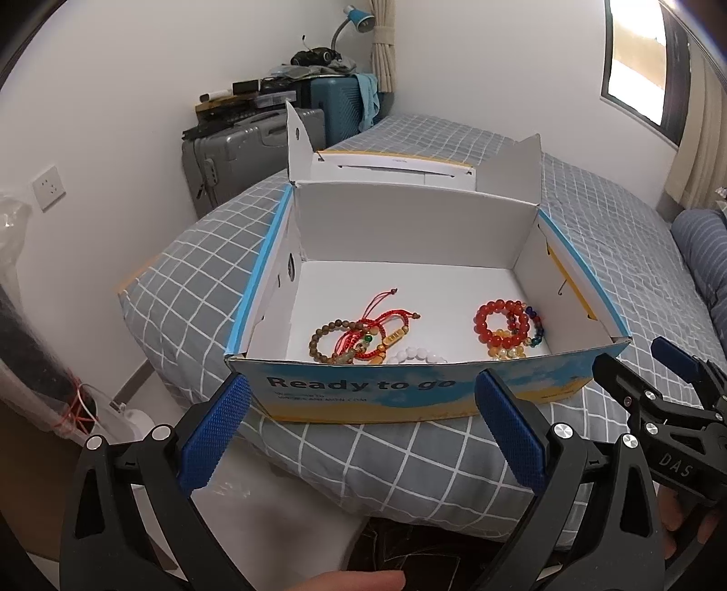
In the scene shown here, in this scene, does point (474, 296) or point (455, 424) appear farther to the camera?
point (474, 296)

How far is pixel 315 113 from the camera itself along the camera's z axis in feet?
2.582

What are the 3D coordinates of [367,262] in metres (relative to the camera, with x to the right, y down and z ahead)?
(0.008, -0.050, 0.391)

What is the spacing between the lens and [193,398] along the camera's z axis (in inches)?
11.83

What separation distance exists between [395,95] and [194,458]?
1.503 m

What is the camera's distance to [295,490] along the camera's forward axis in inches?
26.00

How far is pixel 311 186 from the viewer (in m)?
0.306

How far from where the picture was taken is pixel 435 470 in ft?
0.707

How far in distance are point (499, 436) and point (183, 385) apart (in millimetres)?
366

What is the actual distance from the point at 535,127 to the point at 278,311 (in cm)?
132.0

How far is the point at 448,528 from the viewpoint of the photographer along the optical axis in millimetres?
206

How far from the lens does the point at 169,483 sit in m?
0.046

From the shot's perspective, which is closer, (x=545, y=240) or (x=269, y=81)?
(x=545, y=240)

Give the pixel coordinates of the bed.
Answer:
(614, 237)

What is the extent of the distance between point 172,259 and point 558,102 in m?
1.463

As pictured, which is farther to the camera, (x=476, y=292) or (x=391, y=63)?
(x=391, y=63)

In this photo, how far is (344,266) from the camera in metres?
0.384

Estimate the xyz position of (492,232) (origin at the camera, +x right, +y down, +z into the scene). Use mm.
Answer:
(184, -94, 355)
